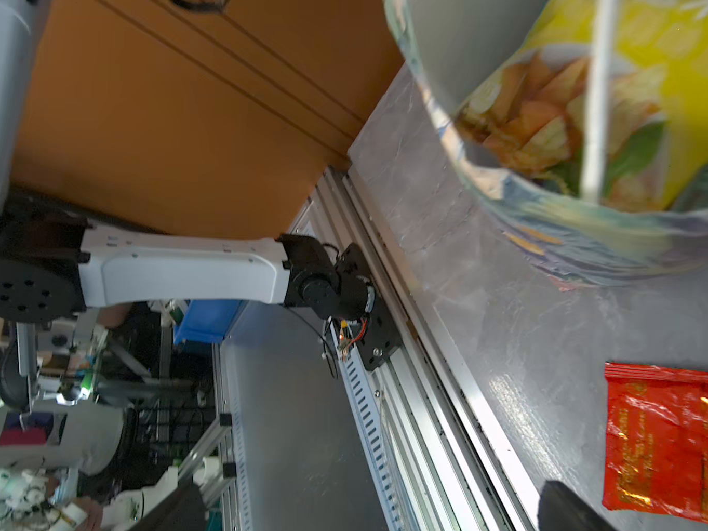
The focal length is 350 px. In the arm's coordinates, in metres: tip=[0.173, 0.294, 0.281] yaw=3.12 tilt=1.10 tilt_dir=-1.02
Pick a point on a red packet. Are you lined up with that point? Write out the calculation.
Red packet: pixel (680, 446)
Going straight down, the gripper lands at: (613, 464)
Offset right in the image ~ 0.041 m
Offset up in the image ~ 0.011 m
Image right, in the arm's axes = (cos(yaw), sin(yaw)) = (cos(3.12), sin(3.12)) = (-1.000, 0.022)
Image up, in the arm's axes = (-sin(yaw), cos(yaw)) = (-0.022, -1.000)
Move = offset right * image right + offset up * image up = 0.041 * (-1.000, 0.022) + 0.011 * (-0.022, -1.000) = (-0.041, -0.010) m
New position = tip + move = (0.173, 0.294) + (-0.041, -0.010) = (0.132, 0.284) m
Distance to move = sqrt((-0.041)**2 + (-0.010)**2) = 0.042 m
Lined up (within 0.02 m)? 0.042 >= 0.02, so no
